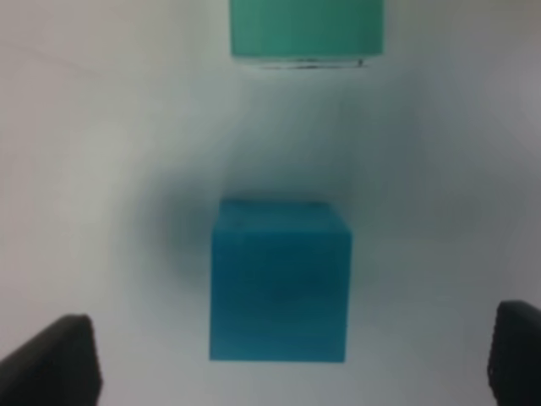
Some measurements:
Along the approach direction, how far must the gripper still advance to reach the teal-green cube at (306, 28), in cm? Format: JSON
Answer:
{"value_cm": 3.9}
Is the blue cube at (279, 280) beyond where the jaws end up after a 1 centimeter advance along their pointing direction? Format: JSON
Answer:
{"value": true}
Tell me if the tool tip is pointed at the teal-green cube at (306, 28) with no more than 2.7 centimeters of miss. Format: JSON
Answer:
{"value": false}
